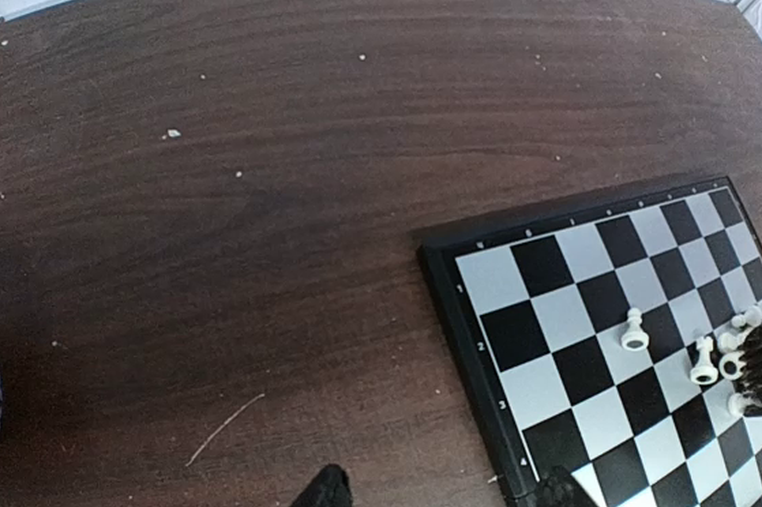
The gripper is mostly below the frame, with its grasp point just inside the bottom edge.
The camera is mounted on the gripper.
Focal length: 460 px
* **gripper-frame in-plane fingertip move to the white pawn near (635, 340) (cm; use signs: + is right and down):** 11, 6
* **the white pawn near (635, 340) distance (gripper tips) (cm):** 18
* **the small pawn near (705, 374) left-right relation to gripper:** right
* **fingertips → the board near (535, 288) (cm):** 17
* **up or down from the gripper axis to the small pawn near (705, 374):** down
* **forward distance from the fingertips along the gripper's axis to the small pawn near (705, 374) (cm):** 14
